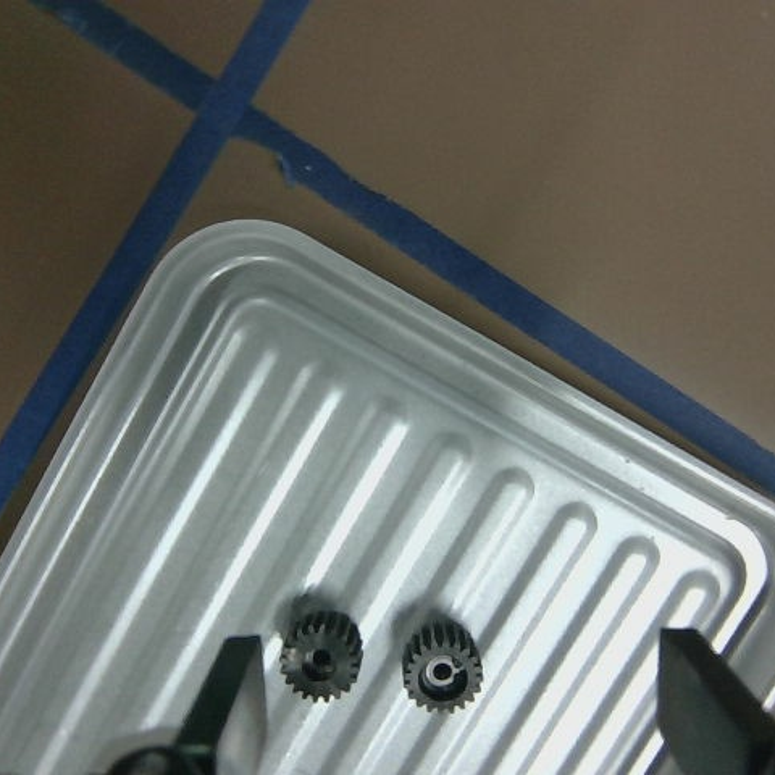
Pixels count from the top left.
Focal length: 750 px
0.9 centimeters wide hole, the gear near (322, 654) pass or not Answer: no
How far away from the viewer does the gear near (322, 654) sit (cm)? Answer: approximately 20.4 centimeters
